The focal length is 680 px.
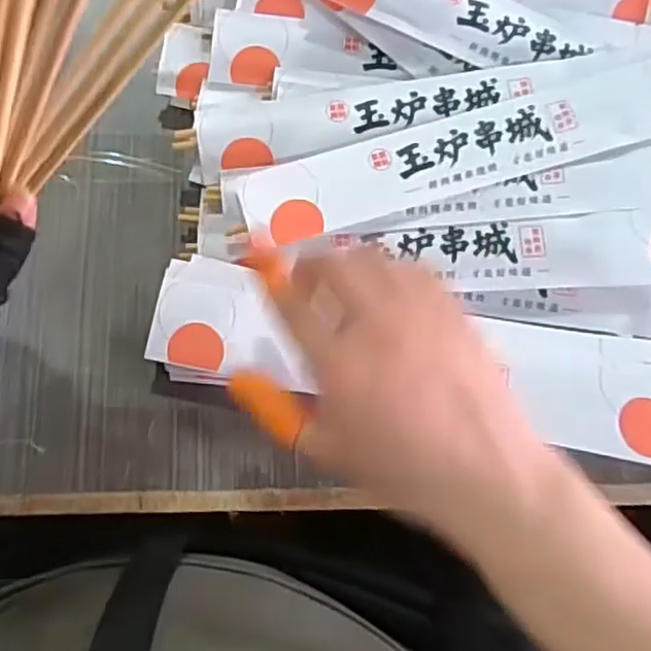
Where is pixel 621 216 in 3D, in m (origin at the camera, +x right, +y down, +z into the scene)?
(0.166, -0.067, 0.415)

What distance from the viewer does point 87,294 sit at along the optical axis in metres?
0.391

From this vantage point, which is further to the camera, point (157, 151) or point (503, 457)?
point (157, 151)

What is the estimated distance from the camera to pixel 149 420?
0.388 metres

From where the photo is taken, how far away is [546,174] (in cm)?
40.6

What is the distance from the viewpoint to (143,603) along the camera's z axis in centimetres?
34.5

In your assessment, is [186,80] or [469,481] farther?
[186,80]

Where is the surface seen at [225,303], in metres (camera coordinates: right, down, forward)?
(-0.058, -0.015, 0.383)

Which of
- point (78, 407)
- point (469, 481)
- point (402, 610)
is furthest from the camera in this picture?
point (402, 610)

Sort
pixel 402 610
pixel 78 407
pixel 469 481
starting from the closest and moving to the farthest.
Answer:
pixel 469 481 < pixel 78 407 < pixel 402 610

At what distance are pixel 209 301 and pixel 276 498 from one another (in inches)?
4.42

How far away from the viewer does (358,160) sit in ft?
1.280

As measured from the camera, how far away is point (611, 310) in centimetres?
43.2

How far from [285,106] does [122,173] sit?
11.1 cm

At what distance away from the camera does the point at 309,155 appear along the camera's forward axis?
1.293 feet

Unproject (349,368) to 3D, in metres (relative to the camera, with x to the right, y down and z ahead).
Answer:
(0.008, 0.014, 0.291)

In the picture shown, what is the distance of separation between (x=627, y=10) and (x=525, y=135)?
0.117 metres

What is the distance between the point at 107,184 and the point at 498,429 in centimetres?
25.7

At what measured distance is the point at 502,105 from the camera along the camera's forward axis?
40.0 cm

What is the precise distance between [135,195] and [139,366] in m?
0.104

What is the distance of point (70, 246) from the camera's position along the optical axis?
15.44 inches

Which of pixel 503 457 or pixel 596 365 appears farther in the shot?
pixel 596 365

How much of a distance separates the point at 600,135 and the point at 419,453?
0.230m
